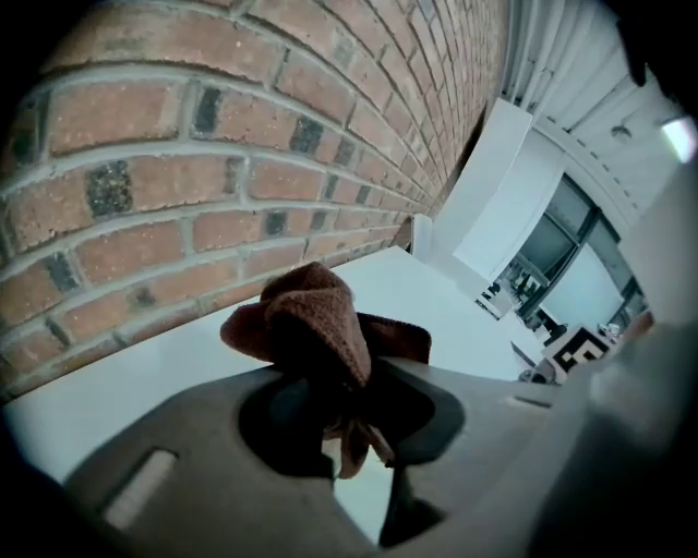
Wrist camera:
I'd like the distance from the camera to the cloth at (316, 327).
Roughly 6.5 cm
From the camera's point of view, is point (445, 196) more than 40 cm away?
Yes
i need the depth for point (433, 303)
Roughly 43.9 cm
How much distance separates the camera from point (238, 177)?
Roughly 13.3 cm
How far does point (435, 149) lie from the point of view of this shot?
Roughly 47.0 cm
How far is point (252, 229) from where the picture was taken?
Roughly 18.6 cm
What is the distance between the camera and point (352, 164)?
Roughly 24.6 cm
